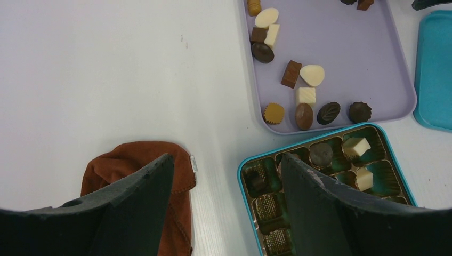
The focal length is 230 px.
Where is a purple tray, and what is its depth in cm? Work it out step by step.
Pixel: (338, 37)
Opposite edges: (253, 70), (402, 50)
Size in pixels = sqrt((402 - 253)**2 + (70 - 50)**2) = 150 px
True size ~ 21.9 cm
Depth = focal length * true size / size in pixels = 230 * 21.9 / 150 = 33.6 cm
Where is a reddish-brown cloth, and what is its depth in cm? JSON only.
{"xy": [115, 165], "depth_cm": 30.6}
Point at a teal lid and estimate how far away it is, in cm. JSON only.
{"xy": [434, 63], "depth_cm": 33.6}
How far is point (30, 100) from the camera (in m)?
0.364
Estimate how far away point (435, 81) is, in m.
0.330
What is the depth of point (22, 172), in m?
0.343
